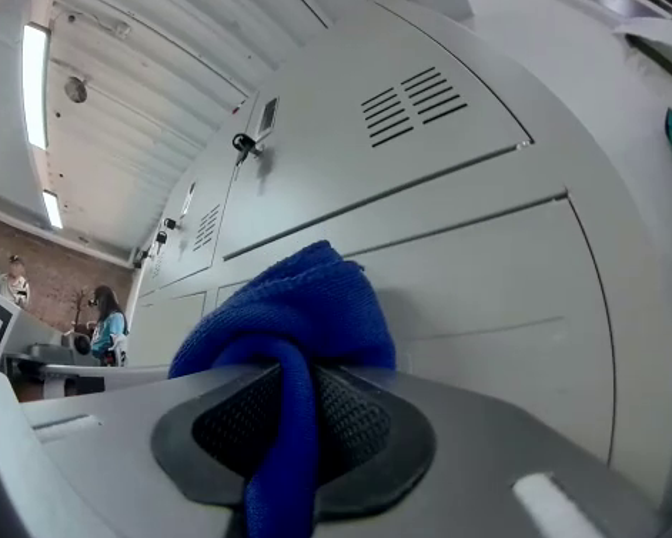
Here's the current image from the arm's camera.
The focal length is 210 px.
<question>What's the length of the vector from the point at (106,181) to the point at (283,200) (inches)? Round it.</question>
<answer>125 inches.</answer>
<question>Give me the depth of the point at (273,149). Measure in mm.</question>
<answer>217 millimetres.</answer>
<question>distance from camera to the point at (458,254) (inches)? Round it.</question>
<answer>4 inches.</answer>
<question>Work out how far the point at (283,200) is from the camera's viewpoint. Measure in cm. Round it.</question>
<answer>18 centimetres.</answer>
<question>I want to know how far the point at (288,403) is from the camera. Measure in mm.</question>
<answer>95 millimetres.</answer>
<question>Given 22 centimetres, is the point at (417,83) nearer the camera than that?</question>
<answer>Yes.</answer>
